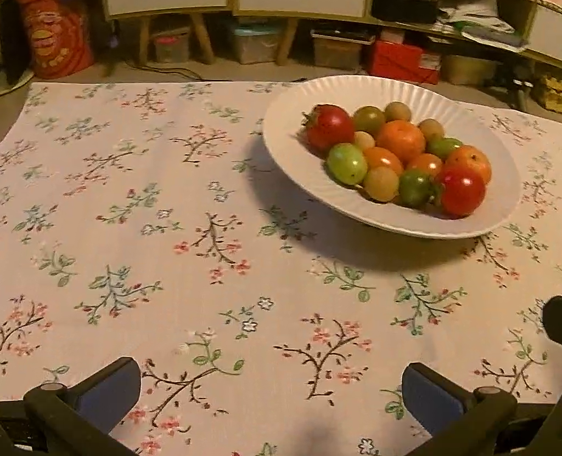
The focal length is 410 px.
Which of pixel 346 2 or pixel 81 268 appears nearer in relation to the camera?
pixel 81 268

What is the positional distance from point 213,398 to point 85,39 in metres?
1.364

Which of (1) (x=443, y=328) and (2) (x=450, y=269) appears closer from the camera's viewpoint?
(1) (x=443, y=328)

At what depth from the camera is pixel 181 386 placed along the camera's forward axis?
0.676 ft

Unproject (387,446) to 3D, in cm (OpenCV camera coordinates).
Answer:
(5.7, 11.3, 18.7)

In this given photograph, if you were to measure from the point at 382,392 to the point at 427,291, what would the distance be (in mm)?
77

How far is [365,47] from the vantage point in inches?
46.86

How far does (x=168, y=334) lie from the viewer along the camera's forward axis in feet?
0.745

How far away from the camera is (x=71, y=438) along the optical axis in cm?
6.4

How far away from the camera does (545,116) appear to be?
1159 millimetres

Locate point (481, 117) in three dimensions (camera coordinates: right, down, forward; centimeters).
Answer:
(22.9, -13.2, 41.8)

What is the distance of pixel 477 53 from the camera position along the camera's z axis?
1138 millimetres

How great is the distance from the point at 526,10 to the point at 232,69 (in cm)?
95.0

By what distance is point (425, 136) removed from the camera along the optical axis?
12.85 inches

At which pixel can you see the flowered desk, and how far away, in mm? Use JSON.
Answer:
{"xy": [174, 235], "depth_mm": 278}

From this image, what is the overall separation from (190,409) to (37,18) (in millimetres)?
1350

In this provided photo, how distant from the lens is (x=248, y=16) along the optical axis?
3.653 feet

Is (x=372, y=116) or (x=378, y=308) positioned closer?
(x=378, y=308)
